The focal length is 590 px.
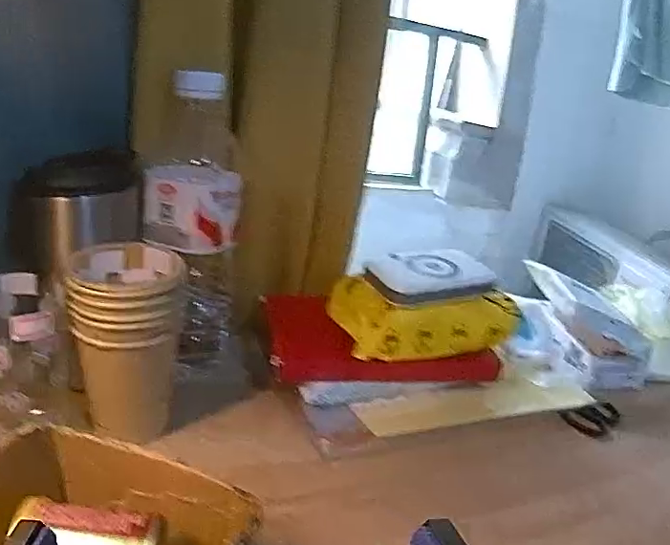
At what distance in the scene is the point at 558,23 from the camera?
6.813 feet

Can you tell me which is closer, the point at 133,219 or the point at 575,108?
the point at 133,219

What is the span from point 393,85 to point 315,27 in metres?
1.924

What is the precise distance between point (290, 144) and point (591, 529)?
34.4 centimetres

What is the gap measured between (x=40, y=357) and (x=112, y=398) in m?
0.054

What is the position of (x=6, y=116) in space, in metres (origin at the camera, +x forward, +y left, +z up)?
(0.343, 0.213, 0.113)

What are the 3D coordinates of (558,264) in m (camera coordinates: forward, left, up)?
(2.290, -0.913, 0.058)

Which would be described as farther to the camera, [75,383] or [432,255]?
[432,255]

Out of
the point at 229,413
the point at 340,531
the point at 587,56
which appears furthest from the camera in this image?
the point at 587,56

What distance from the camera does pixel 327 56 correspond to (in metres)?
0.415

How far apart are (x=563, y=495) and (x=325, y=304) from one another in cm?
24.2

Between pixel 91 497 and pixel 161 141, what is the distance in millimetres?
242

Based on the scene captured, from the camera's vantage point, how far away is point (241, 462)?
1.163 ft

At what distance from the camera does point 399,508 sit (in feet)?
1.102

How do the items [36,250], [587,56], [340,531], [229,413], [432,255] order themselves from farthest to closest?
[587,56]
[432,255]
[229,413]
[36,250]
[340,531]

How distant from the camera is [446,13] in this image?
2174 mm

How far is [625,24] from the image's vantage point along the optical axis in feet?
5.240

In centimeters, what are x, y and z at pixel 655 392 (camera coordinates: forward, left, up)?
(50.7, -31.6, -10.1)

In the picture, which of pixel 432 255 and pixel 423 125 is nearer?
pixel 432 255

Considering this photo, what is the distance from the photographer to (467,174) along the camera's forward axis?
2266 mm

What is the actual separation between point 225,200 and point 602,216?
7.723 feet

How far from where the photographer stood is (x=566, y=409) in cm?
45.1

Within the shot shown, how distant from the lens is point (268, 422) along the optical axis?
0.397 m
